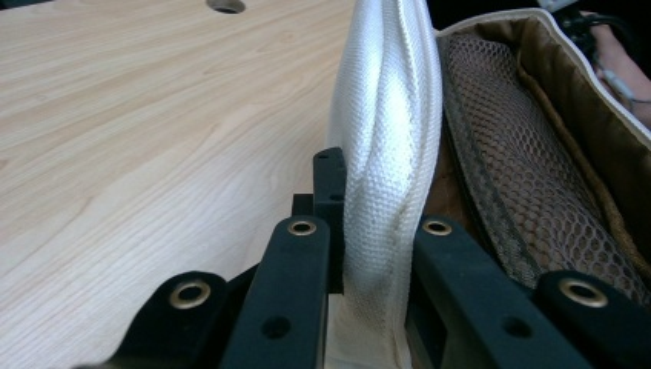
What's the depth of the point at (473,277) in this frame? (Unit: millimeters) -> around 62 millimeters
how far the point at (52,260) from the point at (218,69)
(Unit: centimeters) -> around 22.4 centimeters
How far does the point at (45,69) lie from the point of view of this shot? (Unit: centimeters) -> around 28.6 centimeters
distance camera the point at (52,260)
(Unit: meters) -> around 0.194 meters
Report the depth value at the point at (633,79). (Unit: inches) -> around 14.1 inches
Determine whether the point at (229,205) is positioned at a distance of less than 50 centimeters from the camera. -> yes
